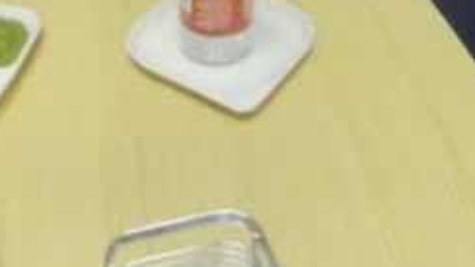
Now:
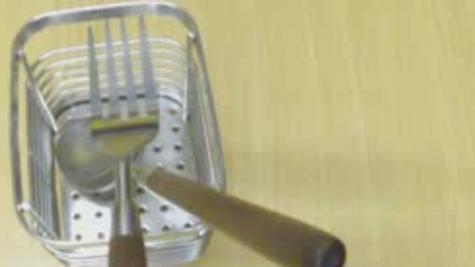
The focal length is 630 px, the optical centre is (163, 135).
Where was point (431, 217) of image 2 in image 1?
out of view
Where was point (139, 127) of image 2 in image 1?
out of view
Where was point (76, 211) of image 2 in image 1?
out of view
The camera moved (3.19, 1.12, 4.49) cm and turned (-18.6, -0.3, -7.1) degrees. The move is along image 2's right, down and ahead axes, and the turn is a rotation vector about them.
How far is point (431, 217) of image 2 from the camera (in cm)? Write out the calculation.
Match in image 1: out of view, so can't triangulate
Depth by eye ≈ 30.9 cm
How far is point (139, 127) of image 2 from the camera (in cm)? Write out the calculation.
Match in image 1: out of view, so can't triangulate
Depth by eye ≈ 29.4 cm
